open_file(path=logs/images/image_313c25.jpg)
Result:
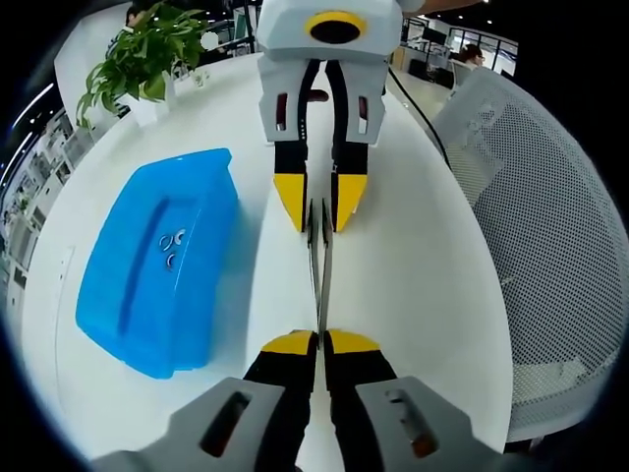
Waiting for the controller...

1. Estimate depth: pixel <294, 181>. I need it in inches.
5.3
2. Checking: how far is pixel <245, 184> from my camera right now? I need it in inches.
7.7
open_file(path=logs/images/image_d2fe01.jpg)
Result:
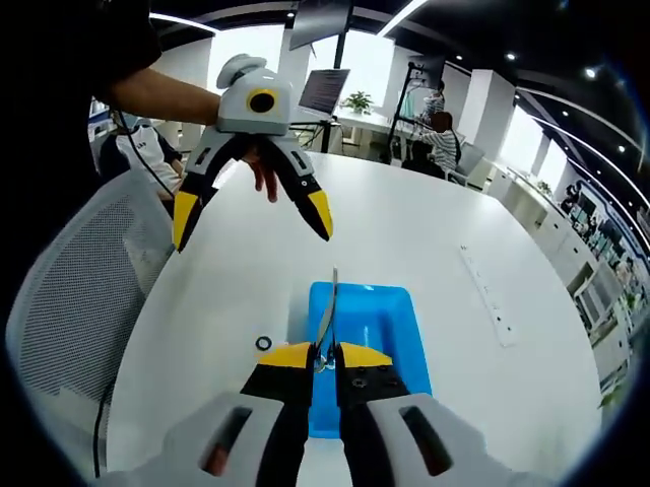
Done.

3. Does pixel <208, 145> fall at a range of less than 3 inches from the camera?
no
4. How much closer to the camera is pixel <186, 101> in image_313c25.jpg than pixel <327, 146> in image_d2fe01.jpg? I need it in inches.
23.0
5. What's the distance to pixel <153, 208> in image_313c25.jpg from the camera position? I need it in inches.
6.7
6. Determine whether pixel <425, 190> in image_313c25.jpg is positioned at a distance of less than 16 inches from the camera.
yes
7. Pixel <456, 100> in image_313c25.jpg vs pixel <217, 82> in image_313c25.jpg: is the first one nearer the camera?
yes
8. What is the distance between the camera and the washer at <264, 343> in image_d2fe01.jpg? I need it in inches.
8.9
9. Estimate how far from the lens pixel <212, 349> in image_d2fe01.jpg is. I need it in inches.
8.0
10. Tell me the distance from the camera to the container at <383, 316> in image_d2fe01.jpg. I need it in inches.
10.7
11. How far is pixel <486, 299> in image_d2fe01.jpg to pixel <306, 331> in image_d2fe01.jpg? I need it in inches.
13.5
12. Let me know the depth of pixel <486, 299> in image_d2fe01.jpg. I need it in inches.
12.8
